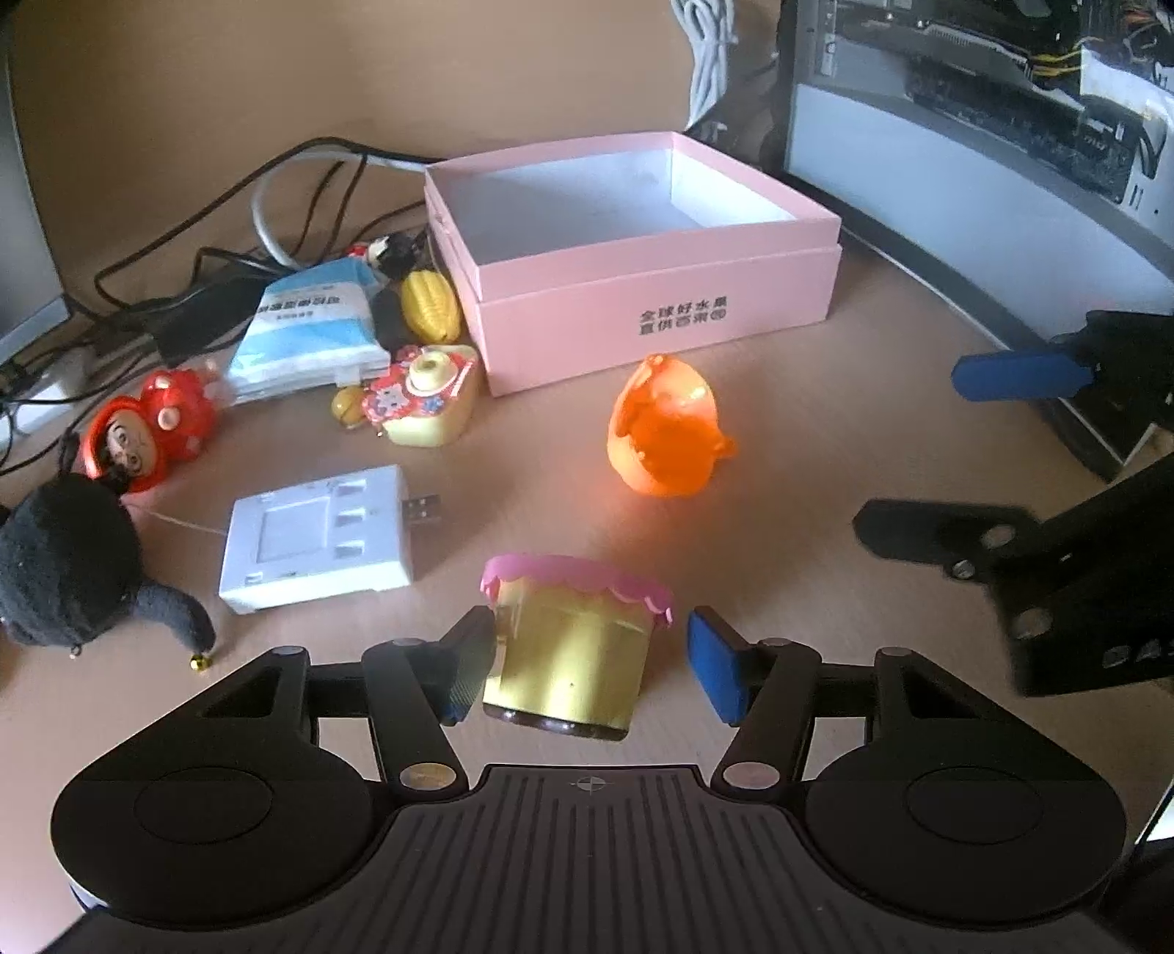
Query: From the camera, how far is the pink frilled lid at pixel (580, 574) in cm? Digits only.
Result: 13.1
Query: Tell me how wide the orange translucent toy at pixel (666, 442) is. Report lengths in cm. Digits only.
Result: 4.6
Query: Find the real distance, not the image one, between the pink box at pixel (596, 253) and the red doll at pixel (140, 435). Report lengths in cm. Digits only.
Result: 23.5
